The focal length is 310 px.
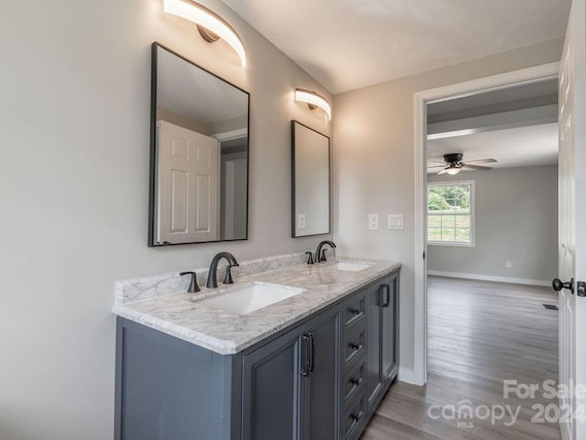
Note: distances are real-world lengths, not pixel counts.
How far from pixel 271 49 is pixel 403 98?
109 centimetres

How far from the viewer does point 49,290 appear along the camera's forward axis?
38.4 inches

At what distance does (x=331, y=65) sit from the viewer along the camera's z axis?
7.38 ft

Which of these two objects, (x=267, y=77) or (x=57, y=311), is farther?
(x=267, y=77)

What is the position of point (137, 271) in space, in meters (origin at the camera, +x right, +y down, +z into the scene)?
(-0.63, 0.21, 1.22)

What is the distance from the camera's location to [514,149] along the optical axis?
476 centimetres

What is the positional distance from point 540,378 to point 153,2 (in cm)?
346

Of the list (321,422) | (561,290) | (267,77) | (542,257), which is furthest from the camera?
(542,257)

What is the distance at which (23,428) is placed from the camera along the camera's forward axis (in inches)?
36.3

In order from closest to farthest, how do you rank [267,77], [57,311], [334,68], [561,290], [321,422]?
[57,311] → [321,422] → [561,290] → [267,77] → [334,68]

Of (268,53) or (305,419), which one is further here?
(268,53)

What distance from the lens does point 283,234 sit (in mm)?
2089

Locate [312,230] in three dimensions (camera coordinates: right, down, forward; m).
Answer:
(0.15, 0.08, 2.38)

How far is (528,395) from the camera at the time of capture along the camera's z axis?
2.24 m

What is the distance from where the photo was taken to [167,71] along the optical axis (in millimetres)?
1312

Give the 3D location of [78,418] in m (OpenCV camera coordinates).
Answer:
(-0.75, 0.69, 1.05)

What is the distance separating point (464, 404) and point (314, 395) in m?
1.44

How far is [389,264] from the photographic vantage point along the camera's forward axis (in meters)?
2.28

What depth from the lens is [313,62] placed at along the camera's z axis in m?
2.21

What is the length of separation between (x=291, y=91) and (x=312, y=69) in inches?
11.6

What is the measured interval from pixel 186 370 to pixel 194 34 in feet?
4.74

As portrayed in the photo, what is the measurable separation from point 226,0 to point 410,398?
8.73 feet

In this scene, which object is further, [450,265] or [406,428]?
[450,265]
